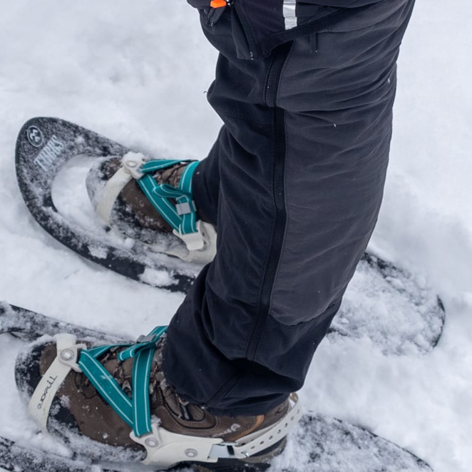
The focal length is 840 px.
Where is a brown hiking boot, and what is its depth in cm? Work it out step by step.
Pixel: (162, 409)
Endpoints: (16, 371), (280, 450)
Span in the image = sqrt((280 - 16)**2 + (450 - 371)**2) = 276 px
Real span ~ 28.9 cm
Depth = focal length * real span / span in the image = 840 * 28.9 / 276 = 88.0 cm
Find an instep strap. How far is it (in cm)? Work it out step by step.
Pixel: (138, 379)
Endpoints: (120, 344), (136, 435)
Span in the image = sqrt((136 - 120)**2 + (435 - 344)**2) = 92 px
Real span ~ 9.6 cm
Depth = focal length * real span / span in the image = 840 * 9.6 / 92 = 87.7 cm
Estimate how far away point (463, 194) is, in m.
1.11
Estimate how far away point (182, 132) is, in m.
1.20
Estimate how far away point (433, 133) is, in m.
1.18
